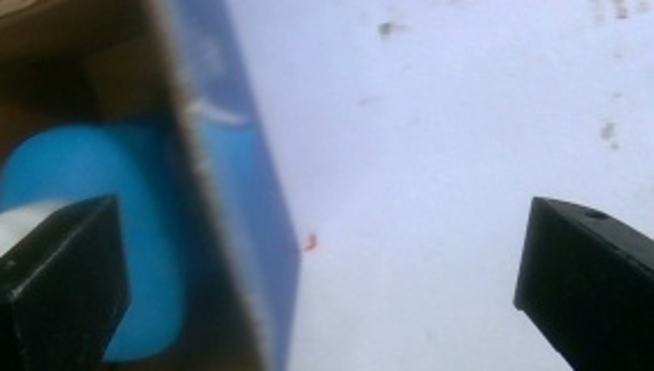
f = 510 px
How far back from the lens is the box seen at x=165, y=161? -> I'd say 16.5 centimeters.
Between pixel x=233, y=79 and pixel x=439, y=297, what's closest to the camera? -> Pixel x=233, y=79 is closest.
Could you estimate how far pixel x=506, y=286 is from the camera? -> Depth: 33.5 centimeters.
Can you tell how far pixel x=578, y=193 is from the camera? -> Approximately 32.4 centimeters.
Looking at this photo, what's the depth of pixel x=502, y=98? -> 30.9 centimeters or so.
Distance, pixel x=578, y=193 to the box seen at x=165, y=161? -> The distance is about 26.0 centimeters.
